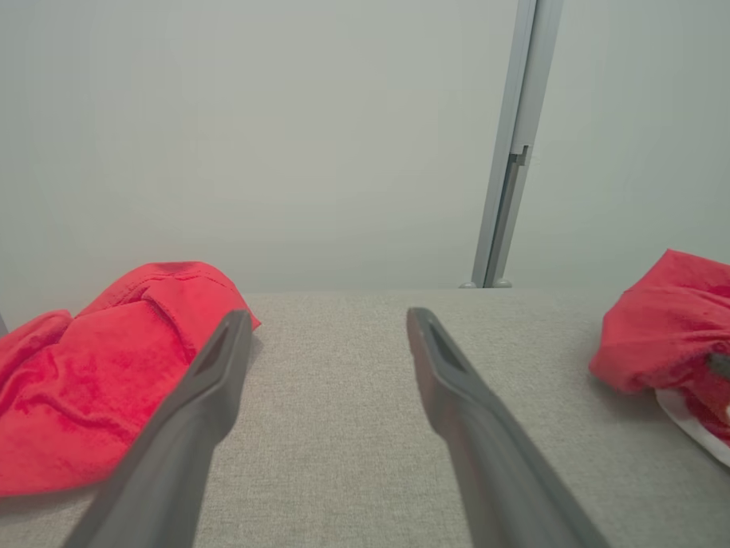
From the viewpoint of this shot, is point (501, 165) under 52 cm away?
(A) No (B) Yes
A
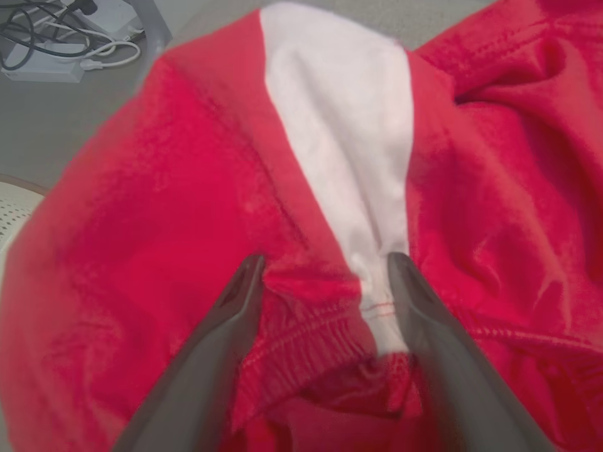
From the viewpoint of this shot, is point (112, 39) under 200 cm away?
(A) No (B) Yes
B
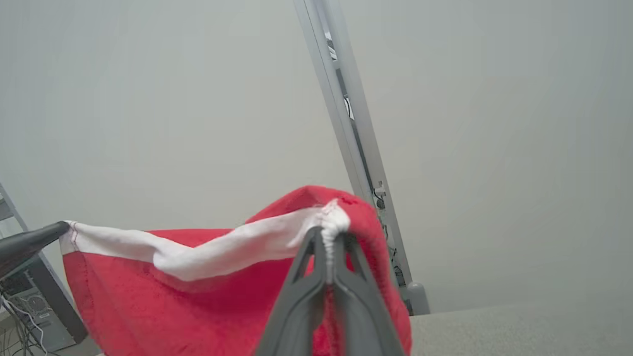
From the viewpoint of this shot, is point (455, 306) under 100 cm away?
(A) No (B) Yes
B
